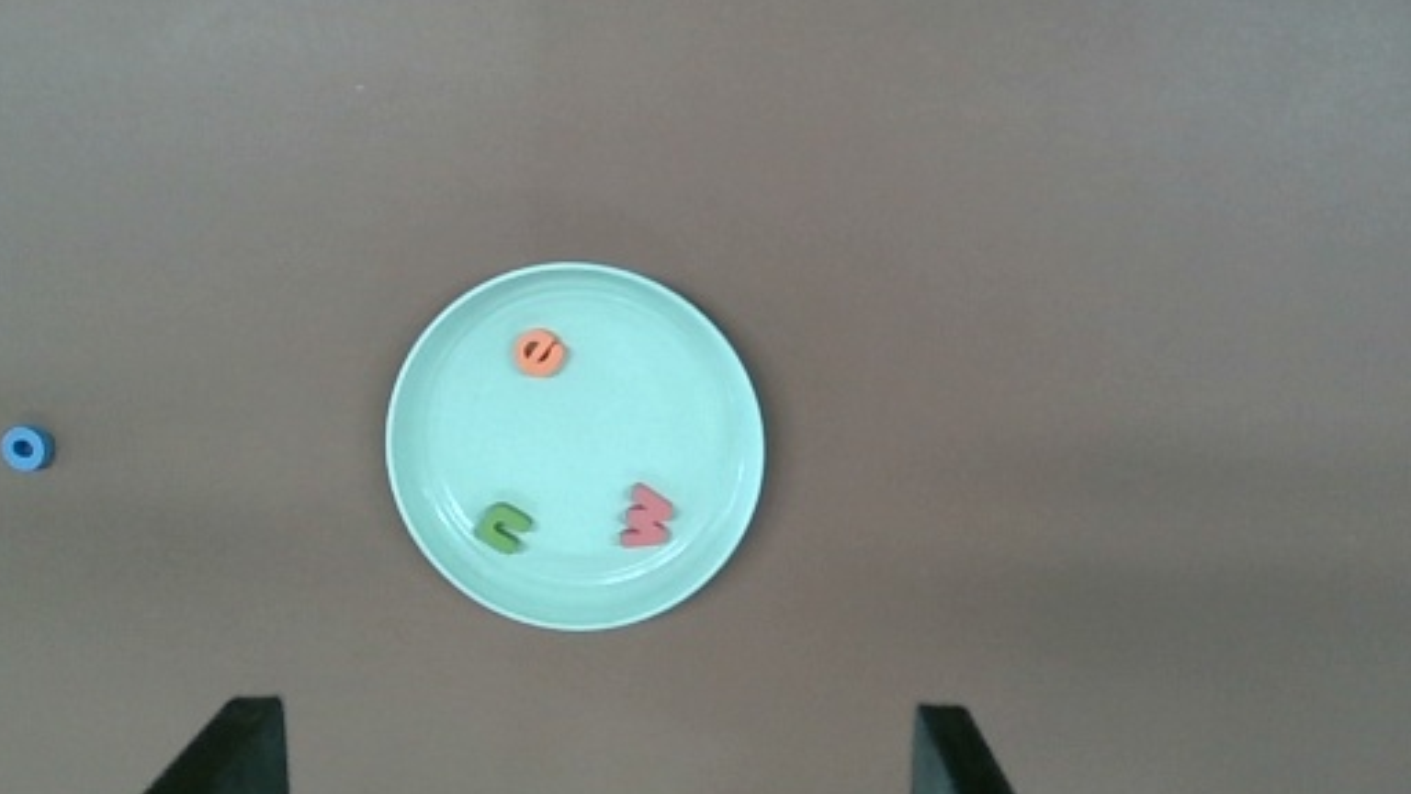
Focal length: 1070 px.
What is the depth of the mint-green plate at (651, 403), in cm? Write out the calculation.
Actual span ~ 19.8 cm
Edges: (442, 312), (707, 578)
Span in pixels = sqrt((707 - 442)**2 + (578 - 312)**2) = 375 px
Distance from the camera = focal length * actual span / span in pixels = 1070 * 19.8 / 375 = 56.5 cm
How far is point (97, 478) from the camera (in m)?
0.600
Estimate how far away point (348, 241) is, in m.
0.571
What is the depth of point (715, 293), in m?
0.566
